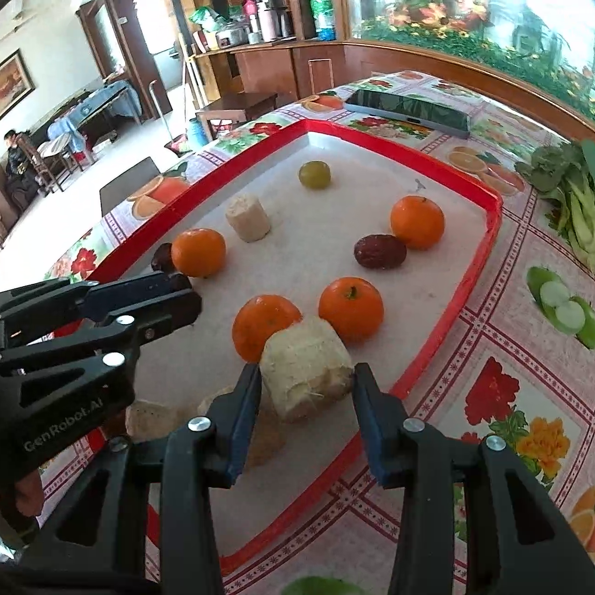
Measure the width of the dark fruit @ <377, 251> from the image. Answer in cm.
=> From the image, the width of the dark fruit @ <377, 251> is estimated at 2.1 cm.
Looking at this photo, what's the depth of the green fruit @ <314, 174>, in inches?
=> Seen from the camera, the green fruit @ <314, 174> lies at a depth of 8.1 in.
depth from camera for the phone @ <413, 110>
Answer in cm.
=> Seen from the camera, the phone @ <413, 110> lies at a depth of 28.0 cm.
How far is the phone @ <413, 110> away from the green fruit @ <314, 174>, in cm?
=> Going straight from the phone @ <413, 110> to the green fruit @ <314, 174> covers 21.0 cm.
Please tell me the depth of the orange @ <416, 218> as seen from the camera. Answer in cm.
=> Along the camera's viewing axis, the orange @ <416, 218> is 15.8 cm out.
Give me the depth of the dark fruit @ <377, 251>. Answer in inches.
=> Seen from the camera, the dark fruit @ <377, 251> lies at a depth of 6.4 in.
